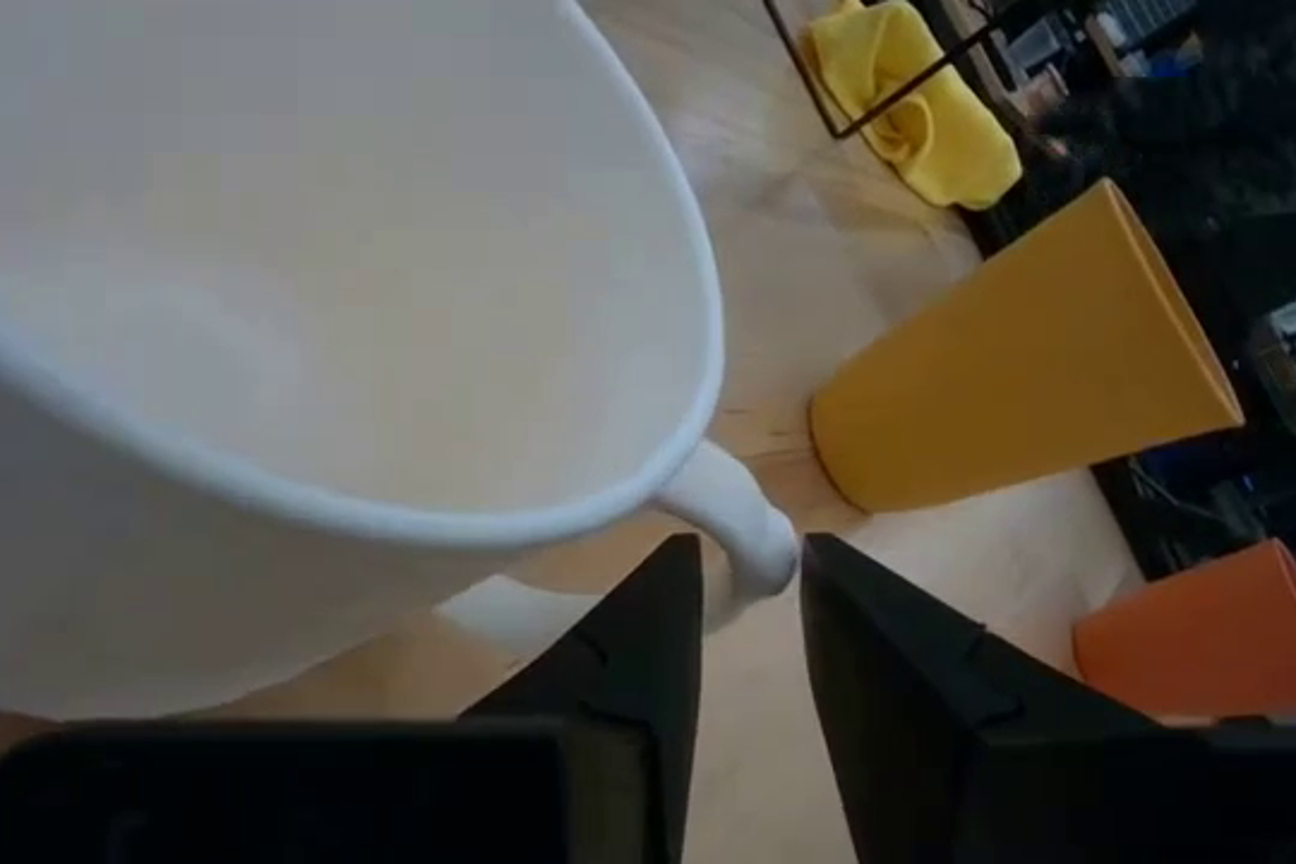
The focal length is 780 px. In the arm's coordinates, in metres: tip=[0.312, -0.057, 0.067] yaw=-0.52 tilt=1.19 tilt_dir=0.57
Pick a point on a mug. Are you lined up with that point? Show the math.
Mug: pixel (322, 327)
Going straight down, the gripper lands at: (758, 576)
Error right in the image: about -0.048 m
Error up in the image: about 0.051 m
Image right, in the arm's axes = (cos(yaw), sin(yaw)) = (cos(-0.52), sin(-0.52)) = (0.868, -0.497)
Image up, in the arm's axes = (-sin(yaw), cos(yaw)) = (0.497, 0.868)
Move = error right * image right + error up * image up = -0.048 * (0.868, -0.497) + 0.051 * (0.497, 0.868) = (-0.016, 0.068) m
Target = tip + move = (0.312, -0.057) + (-0.016, 0.068) = (0.296, 0.011) m
Distance to move = sqrt((-0.016)^2 + 0.068^2) = 0.070 m
Lined up (within 0.02 m)? 0.070 >= 0.02, so no
